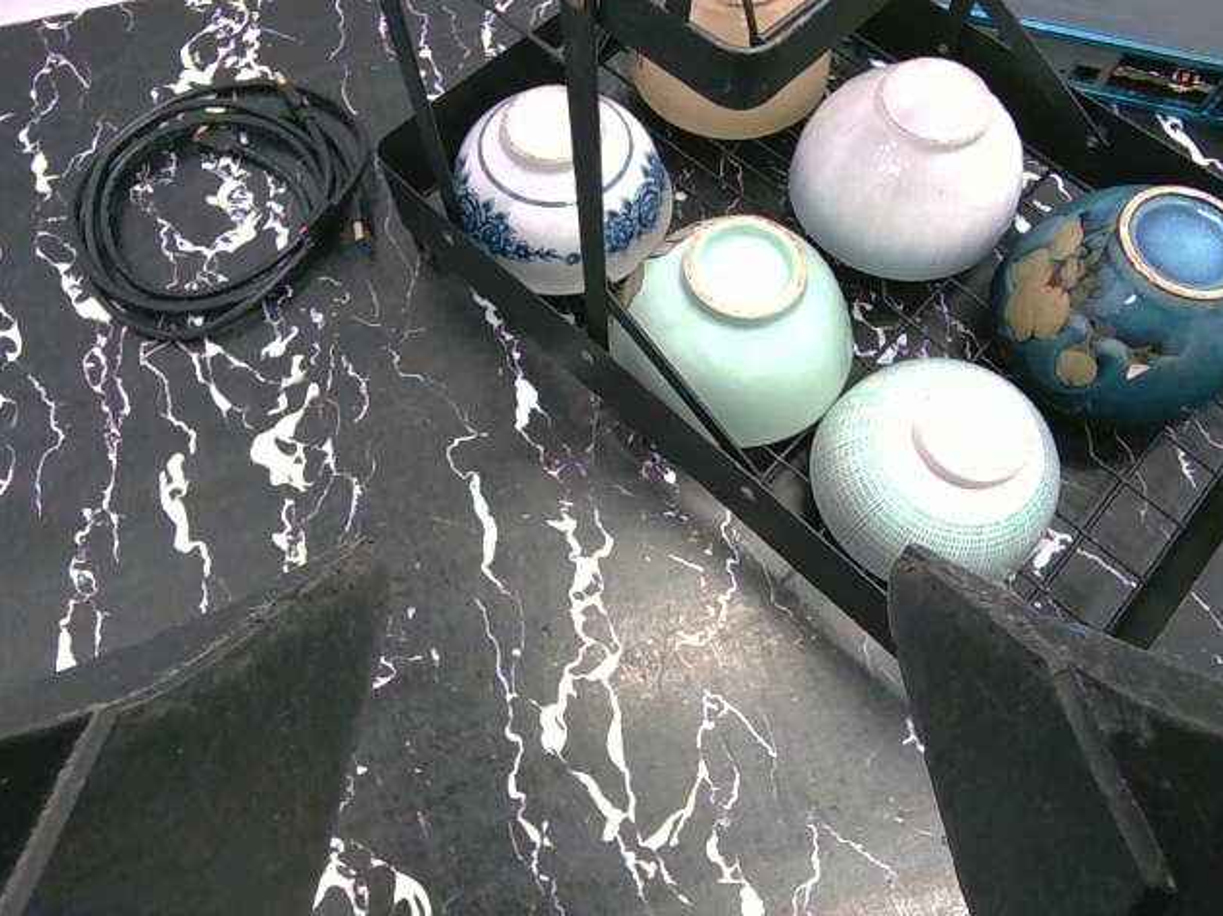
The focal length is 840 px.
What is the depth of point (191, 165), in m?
0.488
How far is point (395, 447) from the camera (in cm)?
42.2
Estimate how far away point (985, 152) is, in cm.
39.6
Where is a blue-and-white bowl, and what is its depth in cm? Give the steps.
Location: (930, 458)
Endpoints: (810, 467), (1058, 472)
Span in the image = sqrt((1058 - 810)^2 + (472 - 467)^2) = 248 px
Actual span ≈ 10.3 cm
Depth = focal length * actual span / span in the image = 840 * 10.3 / 248 = 34.9 cm
